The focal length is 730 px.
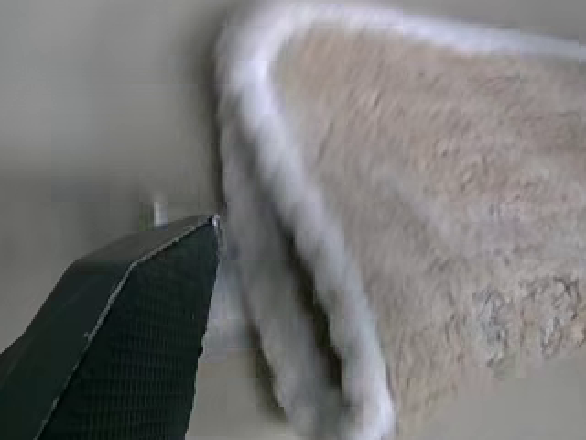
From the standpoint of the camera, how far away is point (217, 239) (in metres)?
0.108

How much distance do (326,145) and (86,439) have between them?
107 mm

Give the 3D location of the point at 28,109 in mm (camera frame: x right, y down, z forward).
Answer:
(-49, -21, 141)

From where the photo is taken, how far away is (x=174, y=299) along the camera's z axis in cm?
9.0

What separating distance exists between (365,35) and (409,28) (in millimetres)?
18

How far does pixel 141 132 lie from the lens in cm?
15.0

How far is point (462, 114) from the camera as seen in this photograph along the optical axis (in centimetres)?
19.4

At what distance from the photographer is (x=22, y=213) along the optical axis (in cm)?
13.3

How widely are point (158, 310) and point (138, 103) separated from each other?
3.09 inches

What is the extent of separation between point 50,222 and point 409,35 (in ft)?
0.350

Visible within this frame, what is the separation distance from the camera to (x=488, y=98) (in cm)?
20.4

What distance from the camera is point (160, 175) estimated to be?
14.9 centimetres

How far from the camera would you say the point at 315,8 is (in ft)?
0.579

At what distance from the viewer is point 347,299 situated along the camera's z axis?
0.144m

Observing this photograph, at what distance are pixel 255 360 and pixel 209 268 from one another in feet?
0.147

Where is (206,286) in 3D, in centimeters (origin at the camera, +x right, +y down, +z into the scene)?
(-1.2, 0.9, 10.2)

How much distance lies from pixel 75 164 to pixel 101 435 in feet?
0.266

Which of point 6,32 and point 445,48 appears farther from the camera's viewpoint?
point 445,48

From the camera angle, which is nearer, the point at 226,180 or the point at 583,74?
the point at 226,180

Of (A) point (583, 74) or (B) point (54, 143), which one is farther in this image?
(A) point (583, 74)

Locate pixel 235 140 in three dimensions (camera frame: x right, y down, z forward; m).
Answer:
(-0.012, -0.017, 0.156)
